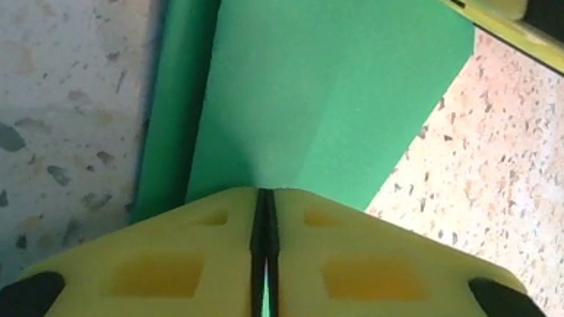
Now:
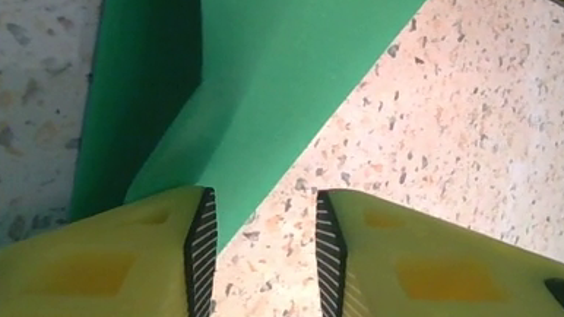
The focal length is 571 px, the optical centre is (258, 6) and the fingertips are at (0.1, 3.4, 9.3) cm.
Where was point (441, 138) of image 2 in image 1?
[471, 211]
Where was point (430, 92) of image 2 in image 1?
[459, 168]
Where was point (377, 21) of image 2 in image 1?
[409, 109]
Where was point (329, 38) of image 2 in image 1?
[361, 131]
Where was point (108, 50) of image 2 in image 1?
[147, 177]
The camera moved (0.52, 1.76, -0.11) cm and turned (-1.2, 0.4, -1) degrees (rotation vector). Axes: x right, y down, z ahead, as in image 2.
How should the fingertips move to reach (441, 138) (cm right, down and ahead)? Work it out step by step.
Same point in image 1: (471, 211)
Lens distortion: small
Corrected for the turn = (471, 211) rotated by (1.2, -0.4, 1) degrees = (461, 201)
Parallax in y = 201 - 138 = 63 px
Pixels from centre = 201 - 6 = 195 px
Depth = (focal length * move down - pixels from centre * move ahead) / parallax = (571 * 1.76 - 195 * (-0.11)) / 63 = (1004.96 - (-21.45)) / 63 = 1026.41 / 63 = 16.3 cm
Right of the camera = (x - centre x) * depth / focal length = (441 - 258) * 16.3 / 571 = 5.2 cm
Down from the camera = (y - centre y) * depth / focal length = (138 - 6) * 16.3 / 571 = 3.8 cm
From the fingertips = (right, down, depth) - fingertips = (5.2, 3.8, 16.3) - (0.1, 3.4, 9.3) = (5.1, 0.4, 7.0) cm
Is that point where the fingertips would close? no
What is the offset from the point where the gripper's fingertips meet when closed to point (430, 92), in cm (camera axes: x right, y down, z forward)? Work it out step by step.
Same point in image 1: (459, 168)
Lens distortion: small
Corrected for the turn = (459, 168) rotated by (1.2, -0.4, 1) degrees = (451, 158)
Parallax in y = 158 - 92 = 66 px
Pixels from centre = 158 - 6 = 152 px
Depth = (focal length * move down - pixels from centre * move ahead) / parallax = (571 * 1.76 - 152 * (-0.11)) / 66 = (1004.96 - (-16.72)) / 66 = 1021.68 / 66 = 15.5 cm
Right of the camera = (x - centre x) * depth / focal length = (430 - 258) * 15.5 / 571 = 4.7 cm
Down from the camera = (y - centre y) * depth / focal length = (92 - 6) * 15.5 / 571 = 2.3 cm
From the fingertips = (right, down, depth) - fingertips = (4.7, 2.3, 15.5) - (0.1, 3.4, 9.3) = (4.6, -1.1, 6.2) cm
Is that point where the fingertips would close? no
